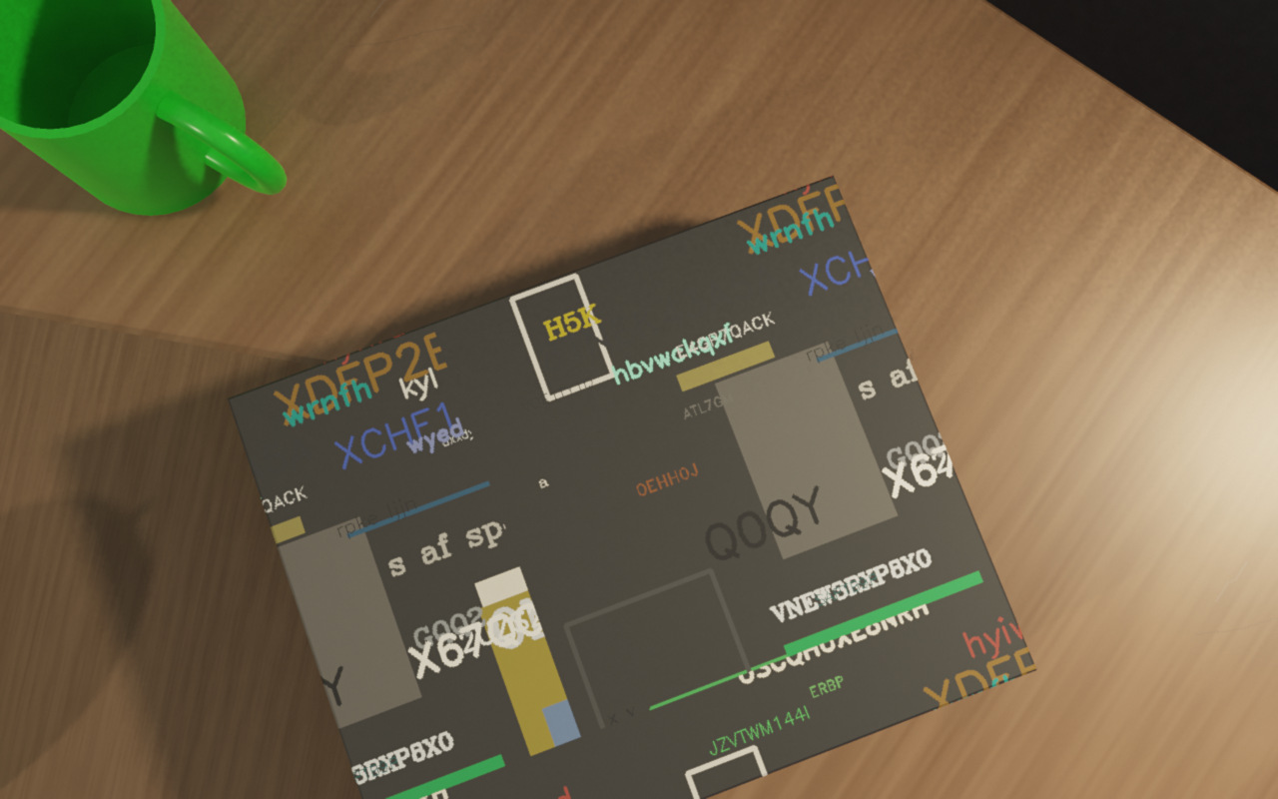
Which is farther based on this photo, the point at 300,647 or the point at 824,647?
the point at 300,647

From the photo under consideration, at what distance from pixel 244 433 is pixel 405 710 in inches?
4.01

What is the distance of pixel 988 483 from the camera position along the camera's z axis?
1.625 ft

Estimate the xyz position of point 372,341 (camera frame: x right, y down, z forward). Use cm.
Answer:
(-9.8, -2.2, 50.4)

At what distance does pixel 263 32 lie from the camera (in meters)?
0.522

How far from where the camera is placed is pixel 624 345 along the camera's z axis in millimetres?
439

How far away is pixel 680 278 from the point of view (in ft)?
1.451

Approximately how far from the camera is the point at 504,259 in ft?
1.669

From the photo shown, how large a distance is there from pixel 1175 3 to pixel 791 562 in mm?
346

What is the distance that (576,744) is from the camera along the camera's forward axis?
421 millimetres

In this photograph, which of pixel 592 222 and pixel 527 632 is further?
pixel 592 222

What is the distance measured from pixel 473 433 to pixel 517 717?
90mm

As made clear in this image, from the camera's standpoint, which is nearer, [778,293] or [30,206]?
[778,293]

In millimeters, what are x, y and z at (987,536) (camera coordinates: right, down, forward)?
(126, 50, 493)

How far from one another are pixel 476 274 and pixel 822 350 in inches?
5.56

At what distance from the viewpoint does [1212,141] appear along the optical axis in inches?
26.97

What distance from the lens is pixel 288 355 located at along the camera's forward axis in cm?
50.4
